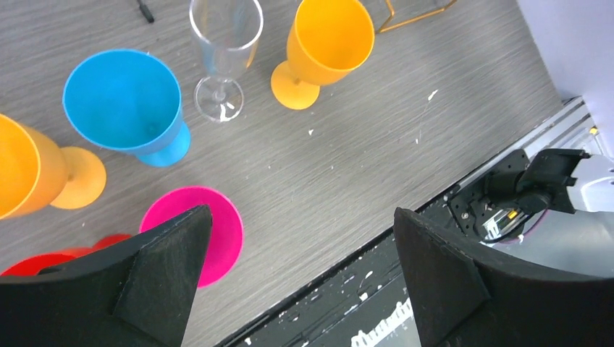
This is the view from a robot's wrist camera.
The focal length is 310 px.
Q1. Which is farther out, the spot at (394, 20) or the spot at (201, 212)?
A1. the spot at (394, 20)

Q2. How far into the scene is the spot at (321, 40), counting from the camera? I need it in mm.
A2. 373mm

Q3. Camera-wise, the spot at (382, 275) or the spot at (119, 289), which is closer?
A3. the spot at (119, 289)

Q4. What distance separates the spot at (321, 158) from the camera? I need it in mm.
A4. 467mm

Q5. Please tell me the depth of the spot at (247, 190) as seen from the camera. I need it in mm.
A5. 433mm

